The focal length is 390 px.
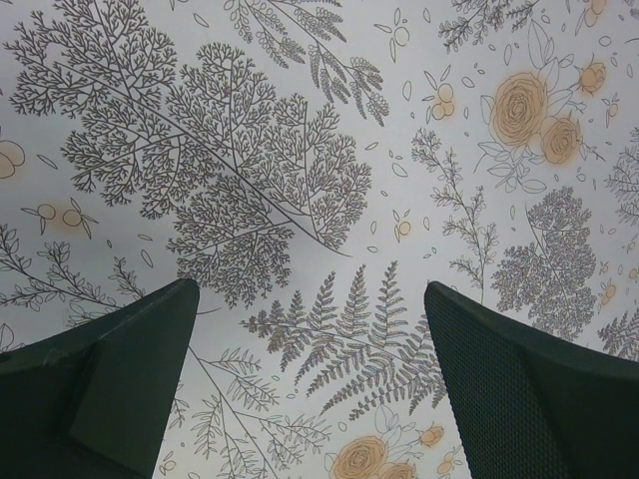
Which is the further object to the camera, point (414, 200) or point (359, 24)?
point (414, 200)

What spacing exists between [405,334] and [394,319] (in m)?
0.015

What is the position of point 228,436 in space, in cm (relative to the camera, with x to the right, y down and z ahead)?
(-4.6, 10.6, 21.4)

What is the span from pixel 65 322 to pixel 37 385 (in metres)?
0.118

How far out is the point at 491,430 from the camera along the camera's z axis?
0.094 m

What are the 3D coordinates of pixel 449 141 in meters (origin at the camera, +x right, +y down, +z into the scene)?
(0.073, -0.054, 0.206)

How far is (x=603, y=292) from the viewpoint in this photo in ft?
0.963

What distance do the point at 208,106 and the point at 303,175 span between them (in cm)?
5.1

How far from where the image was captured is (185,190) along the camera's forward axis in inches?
6.60

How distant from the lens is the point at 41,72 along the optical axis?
13.9 centimetres

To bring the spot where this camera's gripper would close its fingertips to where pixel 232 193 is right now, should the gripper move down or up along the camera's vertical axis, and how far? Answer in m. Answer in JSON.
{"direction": "up", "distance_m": 0.040}

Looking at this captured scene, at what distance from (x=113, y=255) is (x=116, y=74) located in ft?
0.238

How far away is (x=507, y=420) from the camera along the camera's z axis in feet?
0.284

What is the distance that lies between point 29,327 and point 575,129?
0.306 meters

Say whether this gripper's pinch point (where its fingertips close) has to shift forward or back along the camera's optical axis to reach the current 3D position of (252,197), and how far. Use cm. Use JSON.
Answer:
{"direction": "forward", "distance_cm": 2.9}

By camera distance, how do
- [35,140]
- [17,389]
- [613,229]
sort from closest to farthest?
[17,389] → [35,140] → [613,229]

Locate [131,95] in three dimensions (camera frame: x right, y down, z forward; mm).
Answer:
(-70, -57, 150)

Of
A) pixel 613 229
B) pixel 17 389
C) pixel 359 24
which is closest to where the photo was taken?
pixel 17 389

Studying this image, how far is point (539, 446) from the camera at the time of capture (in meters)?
0.074

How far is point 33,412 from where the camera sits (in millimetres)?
64

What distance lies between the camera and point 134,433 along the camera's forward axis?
10.0 cm

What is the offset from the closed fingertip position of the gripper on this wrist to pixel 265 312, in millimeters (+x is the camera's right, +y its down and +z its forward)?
(-22, 17, 49)

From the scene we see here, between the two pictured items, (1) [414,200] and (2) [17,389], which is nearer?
(2) [17,389]

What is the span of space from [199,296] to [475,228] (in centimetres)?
16.1

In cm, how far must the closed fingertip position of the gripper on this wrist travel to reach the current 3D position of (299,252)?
4.8

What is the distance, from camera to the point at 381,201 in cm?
20.3
